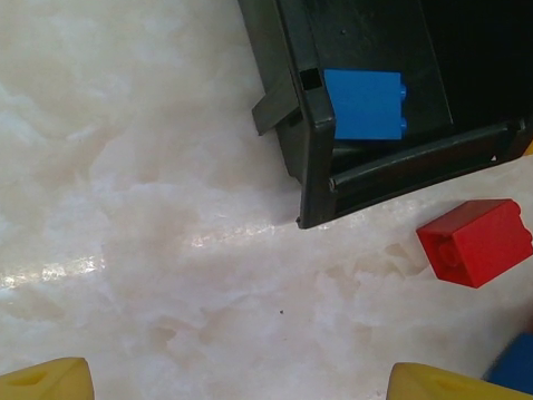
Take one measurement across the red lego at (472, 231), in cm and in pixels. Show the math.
Real size ≈ 4.2 cm
Opposite edges: (460, 206), (495, 276)
Apparent size = √((495 - 460)² + (276 - 206)²) = 78 px
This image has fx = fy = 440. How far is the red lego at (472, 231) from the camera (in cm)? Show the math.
Distance = focal length · real size / apparent size = 440 · 4.2 / 78 = 23.7 cm
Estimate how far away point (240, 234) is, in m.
0.229
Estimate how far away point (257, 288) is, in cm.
23.1
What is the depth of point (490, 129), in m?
0.201
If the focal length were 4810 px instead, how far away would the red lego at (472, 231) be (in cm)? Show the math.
Distance = focal length · real size / apparent size = 4810 · 4.2 / 78 = 259.0 cm
